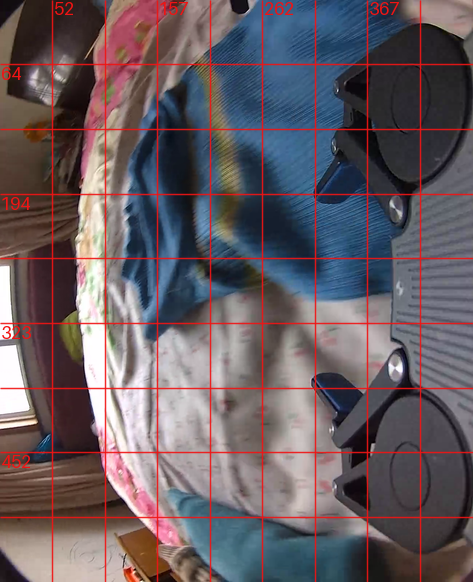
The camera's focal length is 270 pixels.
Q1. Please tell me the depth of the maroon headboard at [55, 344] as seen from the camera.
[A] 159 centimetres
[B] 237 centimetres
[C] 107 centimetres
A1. A

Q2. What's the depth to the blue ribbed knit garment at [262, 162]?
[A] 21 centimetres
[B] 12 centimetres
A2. A

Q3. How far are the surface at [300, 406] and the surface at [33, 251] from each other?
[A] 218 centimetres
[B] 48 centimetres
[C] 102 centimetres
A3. A

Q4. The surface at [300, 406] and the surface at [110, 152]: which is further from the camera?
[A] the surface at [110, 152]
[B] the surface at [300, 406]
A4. A

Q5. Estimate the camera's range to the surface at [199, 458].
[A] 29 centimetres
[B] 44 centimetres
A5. A

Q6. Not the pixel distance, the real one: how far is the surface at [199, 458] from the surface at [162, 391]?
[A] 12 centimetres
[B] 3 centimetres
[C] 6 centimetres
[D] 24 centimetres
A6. A

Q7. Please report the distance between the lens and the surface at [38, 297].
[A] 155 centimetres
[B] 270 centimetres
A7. A

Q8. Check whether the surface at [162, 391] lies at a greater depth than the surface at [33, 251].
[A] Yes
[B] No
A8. B

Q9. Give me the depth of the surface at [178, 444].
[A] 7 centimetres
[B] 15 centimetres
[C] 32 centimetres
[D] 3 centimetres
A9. C

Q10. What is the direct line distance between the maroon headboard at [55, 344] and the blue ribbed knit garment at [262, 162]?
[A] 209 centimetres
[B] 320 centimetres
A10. A

